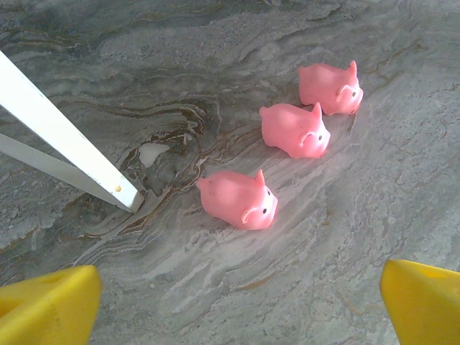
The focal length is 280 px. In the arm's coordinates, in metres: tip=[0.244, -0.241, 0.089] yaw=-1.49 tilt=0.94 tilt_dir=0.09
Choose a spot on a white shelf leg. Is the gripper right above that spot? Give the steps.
White shelf leg: at (21, 98)
Spot straight below the gripper: (241, 298)
Offset right in the image ≈ -0.069 m
Offset up in the image ≈ 0.052 m
Image right, in the arm's axes = (cos(yaw), sin(yaw)) = (cos(-1.49), sin(-1.49)) = (0.081, -0.997)
Image up, in the arm's axes = (-sin(yaw), cos(yaw)) = (0.997, 0.081)
Move = offset right · image right + offset up · image up = -0.069 · (0.081, -0.997) + 0.052 · (0.997, 0.081) = (0.046, 0.073) m
Goal = tip + move = (0.244, -0.241) + (0.046, 0.073) = (0.290, -0.168) m
Length of the move = √(0.046² + 0.073²) = 0.086 m
Lined up (within 0.02 m)? 0.086 ≥ 0.02, so no
